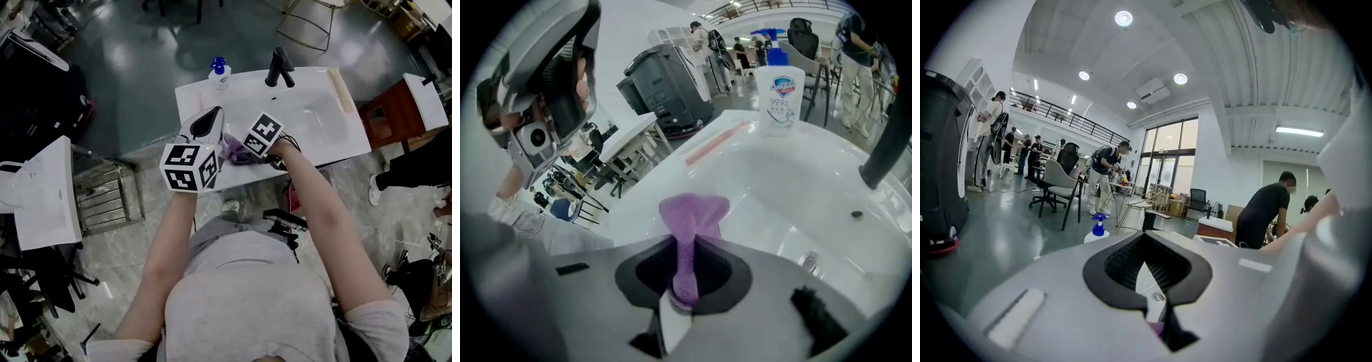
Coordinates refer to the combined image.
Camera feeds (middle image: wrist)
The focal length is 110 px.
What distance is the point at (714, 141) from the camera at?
202mm
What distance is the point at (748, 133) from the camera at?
182mm
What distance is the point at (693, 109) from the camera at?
1026mm
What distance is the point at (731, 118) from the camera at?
231mm
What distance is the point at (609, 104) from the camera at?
875mm
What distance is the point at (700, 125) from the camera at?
1153mm
